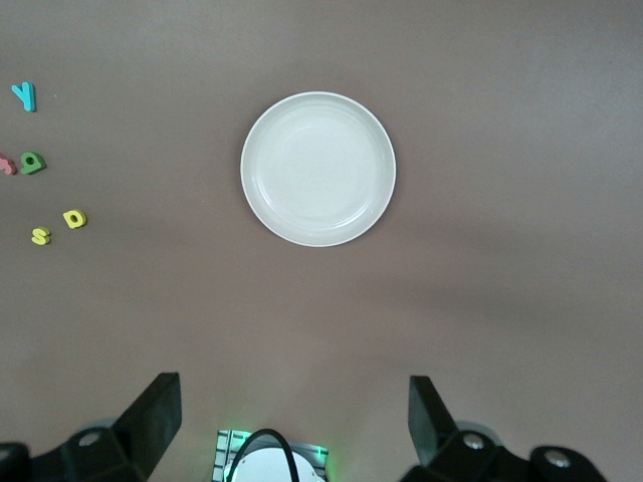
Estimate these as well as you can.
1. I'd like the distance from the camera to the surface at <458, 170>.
20.2 inches.
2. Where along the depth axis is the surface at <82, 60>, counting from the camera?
Around 19.1 inches.
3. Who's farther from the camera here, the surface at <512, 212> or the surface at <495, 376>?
The surface at <495, 376> is further away.
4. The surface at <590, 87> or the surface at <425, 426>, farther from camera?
The surface at <590, 87>, I'd say.
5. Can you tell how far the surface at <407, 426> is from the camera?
26.0 inches.
